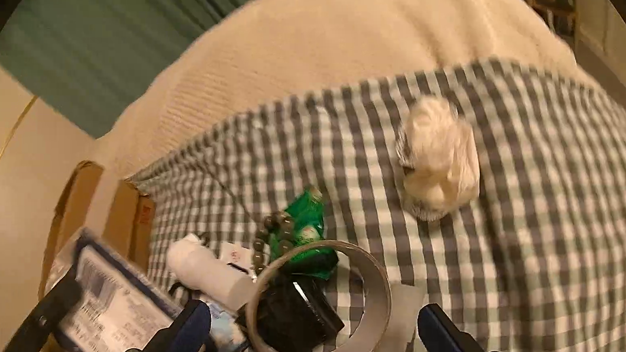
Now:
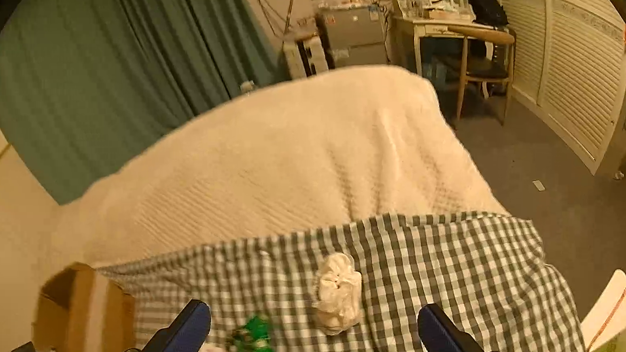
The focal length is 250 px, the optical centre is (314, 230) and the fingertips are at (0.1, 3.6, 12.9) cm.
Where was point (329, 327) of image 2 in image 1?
[427, 203]
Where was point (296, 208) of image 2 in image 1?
[364, 59]
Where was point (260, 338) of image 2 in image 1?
[309, 225]
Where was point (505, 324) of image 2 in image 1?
out of view
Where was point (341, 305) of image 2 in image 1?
[452, 159]
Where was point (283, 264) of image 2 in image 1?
[349, 120]
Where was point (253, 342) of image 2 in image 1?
[299, 231]
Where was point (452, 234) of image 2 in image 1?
[576, 102]
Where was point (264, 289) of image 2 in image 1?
[319, 152]
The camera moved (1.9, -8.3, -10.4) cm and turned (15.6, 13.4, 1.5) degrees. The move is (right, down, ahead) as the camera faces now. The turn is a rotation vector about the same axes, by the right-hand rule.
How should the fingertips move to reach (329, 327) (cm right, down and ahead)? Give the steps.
In image 1: (427, 203)
Lens distortion: too large to triangulate
Depth ≈ 26.3 cm
Right of the camera ≈ 1.6 cm
Down from the camera ≈ 10.8 cm
From the fingertips = (right, down, depth) − fingertips = (1.6, 10.8, 26.3) − (0.1, 3.6, 12.9) = (1.5, 7.2, 13.4) cm
Between the fingers? no
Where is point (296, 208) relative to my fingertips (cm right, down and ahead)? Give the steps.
In image 1: (364, 59)
Lens distortion: too large to triangulate
Depth ≈ 36.2 cm
Right of the camera = (x − centre x) × depth ÷ focal length = (296 − 314) × 36.2 ÷ 250 = -2.6 cm
Down from the camera = (y − centre y) × depth ÷ focal length = (208 − 230) × 36.2 ÷ 250 = -3.2 cm
From the fingertips = (right, down, depth) − fingertips = (-2.6, -3.2, 36.2) − (0.1, 3.6, 12.9) = (-2.7, -6.8, 23.3) cm
Between the fingers? no
